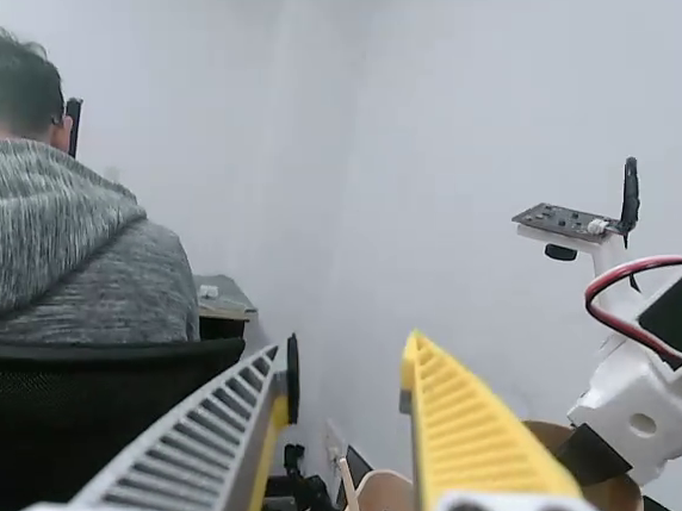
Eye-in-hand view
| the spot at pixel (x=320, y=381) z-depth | 1.81 m |
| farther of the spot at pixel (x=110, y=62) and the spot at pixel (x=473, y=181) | the spot at pixel (x=110, y=62) |
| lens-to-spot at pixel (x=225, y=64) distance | 1.77 m |
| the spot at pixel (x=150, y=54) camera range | 1.69 m |
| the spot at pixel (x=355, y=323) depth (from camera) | 1.62 m |
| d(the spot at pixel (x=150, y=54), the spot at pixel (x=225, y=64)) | 0.23 m |
